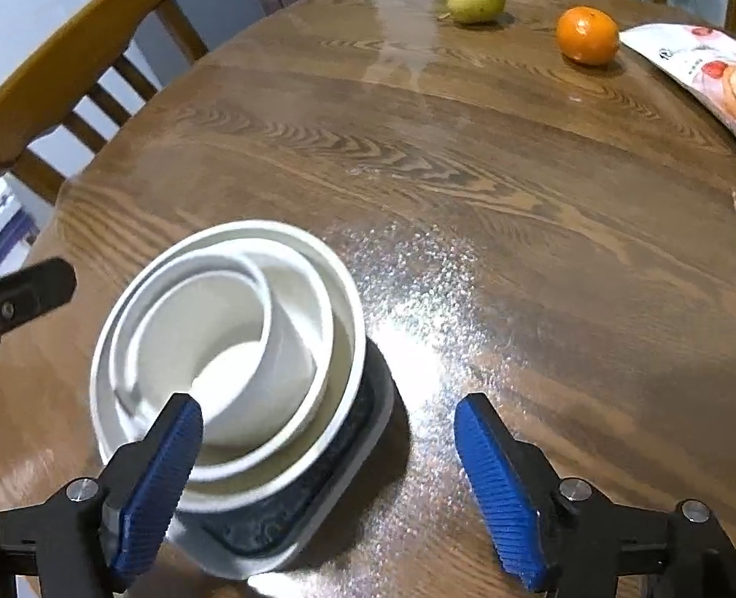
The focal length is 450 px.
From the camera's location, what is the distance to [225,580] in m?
0.197

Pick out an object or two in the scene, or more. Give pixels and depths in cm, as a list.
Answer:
- bowls (225, 338): 22.0 cm

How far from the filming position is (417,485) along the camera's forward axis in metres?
0.208

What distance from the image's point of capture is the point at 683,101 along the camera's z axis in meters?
0.299

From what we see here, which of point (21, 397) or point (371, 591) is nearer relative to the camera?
point (371, 591)

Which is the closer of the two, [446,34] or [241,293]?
[241,293]

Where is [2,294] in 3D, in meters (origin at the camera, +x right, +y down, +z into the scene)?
(-0.117, 0.000, 0.110)

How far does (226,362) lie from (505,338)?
5.87 inches

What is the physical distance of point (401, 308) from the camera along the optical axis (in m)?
0.259

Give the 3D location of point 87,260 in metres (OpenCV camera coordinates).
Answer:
(-0.247, -0.032, 0.340)

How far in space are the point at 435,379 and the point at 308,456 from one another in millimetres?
98

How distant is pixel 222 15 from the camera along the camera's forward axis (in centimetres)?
112.1

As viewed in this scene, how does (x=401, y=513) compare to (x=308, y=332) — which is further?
(x=401, y=513)

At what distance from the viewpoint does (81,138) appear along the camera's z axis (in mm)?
477

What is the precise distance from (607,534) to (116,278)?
0.359 m

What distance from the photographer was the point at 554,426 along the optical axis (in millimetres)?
208

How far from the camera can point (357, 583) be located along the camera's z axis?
18.8 cm

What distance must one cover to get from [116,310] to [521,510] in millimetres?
211
